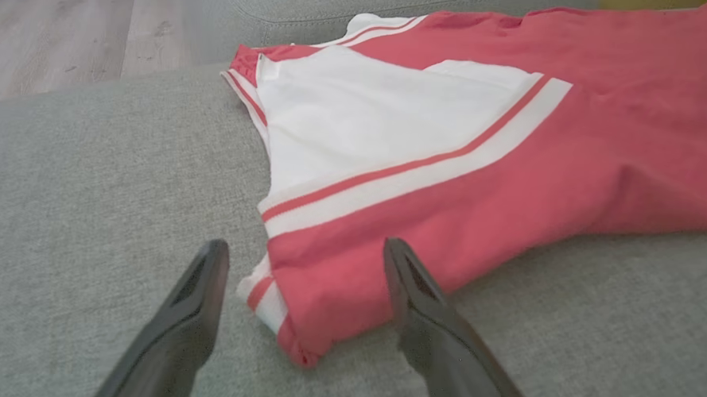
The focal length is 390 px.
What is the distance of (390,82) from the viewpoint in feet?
0.633

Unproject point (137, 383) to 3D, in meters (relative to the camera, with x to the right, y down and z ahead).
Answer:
(-0.035, 0.031, 0.058)

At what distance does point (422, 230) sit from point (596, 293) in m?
0.060

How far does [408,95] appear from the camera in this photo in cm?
18.5

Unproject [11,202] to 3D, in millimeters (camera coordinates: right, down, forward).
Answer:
(-147, 1, 148)

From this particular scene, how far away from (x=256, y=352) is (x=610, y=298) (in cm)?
11.3

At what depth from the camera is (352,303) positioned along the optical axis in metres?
0.106

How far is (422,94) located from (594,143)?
71 millimetres

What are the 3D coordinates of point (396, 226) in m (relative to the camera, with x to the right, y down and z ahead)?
(0.013, 0.009, 0.126)

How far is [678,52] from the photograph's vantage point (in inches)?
10.87

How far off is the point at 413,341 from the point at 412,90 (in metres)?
0.133

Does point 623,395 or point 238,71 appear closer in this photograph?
point 623,395

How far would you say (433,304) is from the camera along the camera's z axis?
0.083m

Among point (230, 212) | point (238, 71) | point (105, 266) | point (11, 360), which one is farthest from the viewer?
point (238, 71)

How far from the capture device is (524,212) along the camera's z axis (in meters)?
0.132

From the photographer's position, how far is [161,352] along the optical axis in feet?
0.211

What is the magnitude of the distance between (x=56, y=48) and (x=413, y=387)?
1.509m

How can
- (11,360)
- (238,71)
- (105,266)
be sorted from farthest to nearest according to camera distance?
(238,71) → (105,266) → (11,360)

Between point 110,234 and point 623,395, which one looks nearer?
point 623,395

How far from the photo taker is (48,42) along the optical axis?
1175 millimetres

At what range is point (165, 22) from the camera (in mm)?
1312

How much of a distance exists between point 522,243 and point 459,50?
17.6cm

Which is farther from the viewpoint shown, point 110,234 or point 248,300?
point 110,234
